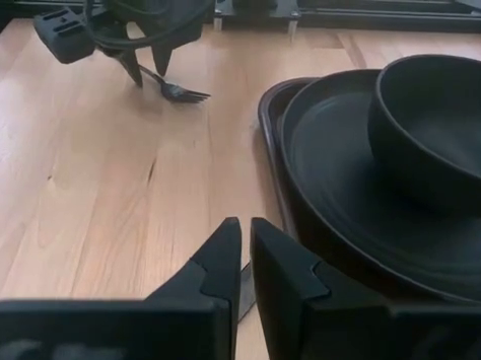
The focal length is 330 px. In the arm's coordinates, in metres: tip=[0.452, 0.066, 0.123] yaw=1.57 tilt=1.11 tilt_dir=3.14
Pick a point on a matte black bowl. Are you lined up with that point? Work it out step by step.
Matte black bowl: pixel (461, 121)
Where the gripper would land if lowered straight down: (230, 356)
Offset right in the image ≈ 0.200 m
Offset up in the image ≈ 0.172 m
Image right, in the arm's axes = (cos(yaw), sin(yaw)) = (cos(1.57), sin(1.57)) = (0.001, 1.000)
Image up, in the arm's axes = (-sin(yaw), cos(yaw)) = (-1.000, 0.001)
Move = offset right × image right + offset up × image up = 0.200 × (0.001, 1.000) + 0.172 × (-1.000, 0.001) = (-0.172, 0.200) m
Goal = tip + move = (0.452, 0.066) + (-0.172, 0.200) = (0.280, 0.266) m
Distance to move = √((-0.172)² + 0.200²) = 0.264 m
Lined up (within 0.02 m)? 0.264 ≥ 0.02, so no
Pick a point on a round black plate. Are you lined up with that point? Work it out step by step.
Round black plate: pixel (329, 173)
Where the gripper would land if lowered straight down: (230, 356)
Offset right in the image ≈ 0.087 m
Offset up in the image ≈ 0.142 m
Image right, in the arm's axes = (cos(yaw), sin(yaw)) = (cos(1.57), sin(1.57)) = (0.001, 1.000)
Image up, in the arm's axes = (-sin(yaw), cos(yaw)) = (-1.000, 0.001)
Move = offset right × image right + offset up × image up = 0.087 × (0.001, 1.000) + 0.142 × (-1.000, 0.001) = (-0.142, 0.087) m
Goal = tip + move = (0.452, 0.066) + (-0.142, 0.087) = (0.310, 0.153) m
Distance to move = √((-0.142)² + 0.087²) = 0.167 m
Lined up (within 0.02 m)? 0.167 ≥ 0.02, so no
